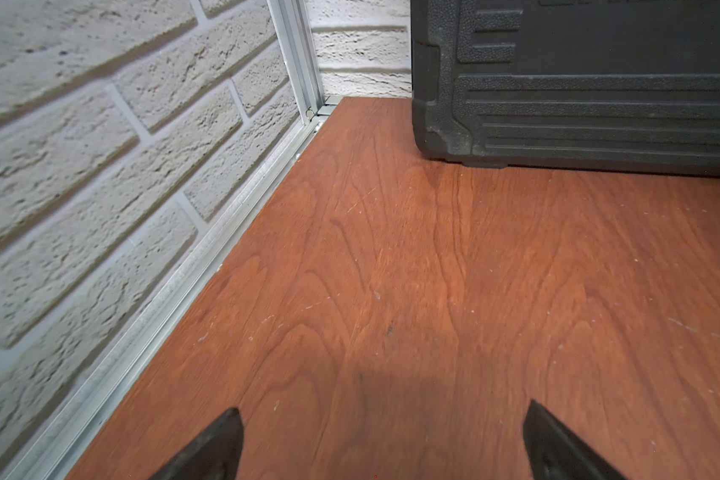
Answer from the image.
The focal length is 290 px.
Where's the black tool case at (x=602, y=79) relative to the claw, left or right? Use a full sentence.
In the photo, the black tool case at (x=602, y=79) is found to the right of the gripper.
In the wrist image, what vertical offset does the black tool case at (x=602, y=79) have from the end effector's pointing axis? I need it in cm. Use a full sentence.
The up/down move of the end effector in its own frame that lines it up with the black tool case at (x=602, y=79) is 9.9 cm up.
In the direction the gripper is pointing, how far off is the black tool case at (x=602, y=79)? I need it in cm. Use a full sentence.
The forward distance from the fingertips along the gripper's pointing direction to the black tool case at (x=602, y=79) is 15.7 cm.
